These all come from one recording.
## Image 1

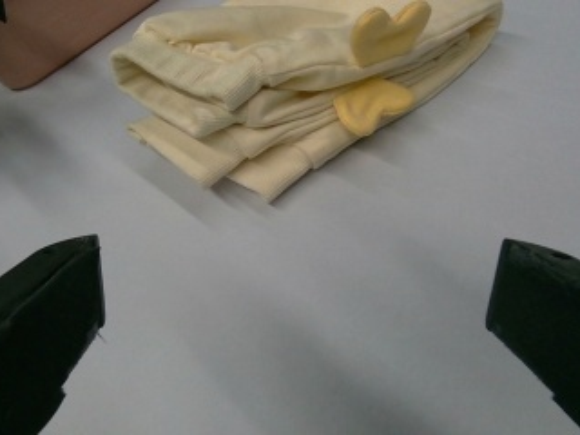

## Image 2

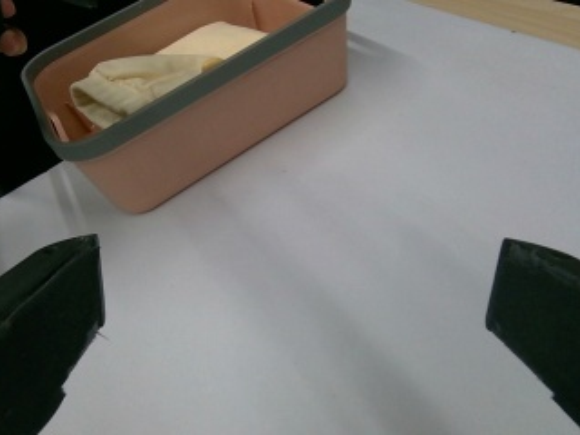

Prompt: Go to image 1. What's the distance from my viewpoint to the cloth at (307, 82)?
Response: around 20.2 cm

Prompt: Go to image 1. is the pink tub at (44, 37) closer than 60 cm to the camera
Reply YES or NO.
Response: YES

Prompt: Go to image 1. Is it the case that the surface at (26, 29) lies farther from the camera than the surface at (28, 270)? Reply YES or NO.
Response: YES

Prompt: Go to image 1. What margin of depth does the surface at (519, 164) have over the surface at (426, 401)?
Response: around 5.0 cm

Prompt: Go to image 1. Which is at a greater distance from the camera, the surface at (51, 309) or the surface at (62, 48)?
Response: the surface at (62, 48)

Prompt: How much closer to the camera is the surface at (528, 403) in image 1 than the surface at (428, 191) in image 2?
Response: 13.5 cm

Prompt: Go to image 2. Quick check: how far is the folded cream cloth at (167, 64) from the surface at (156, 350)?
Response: around 25.9 cm

